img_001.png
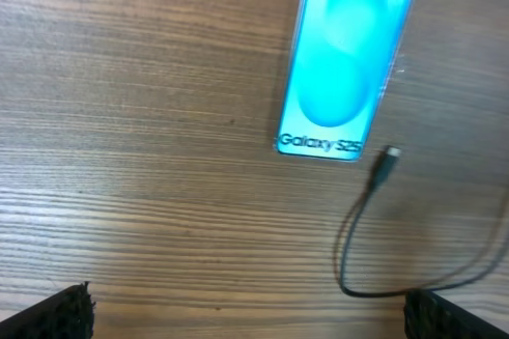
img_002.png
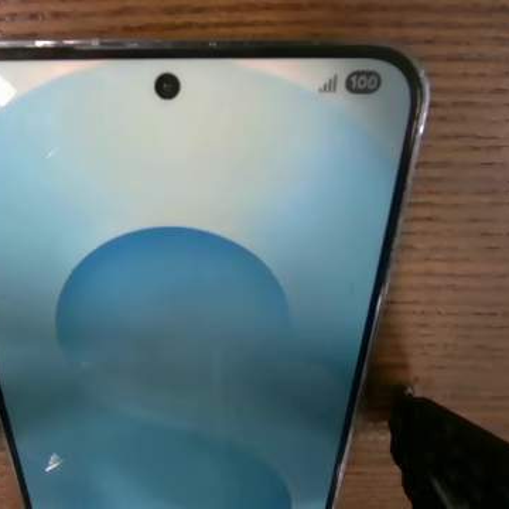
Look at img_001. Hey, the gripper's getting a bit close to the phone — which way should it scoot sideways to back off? Left.
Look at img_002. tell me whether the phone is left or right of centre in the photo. Left.
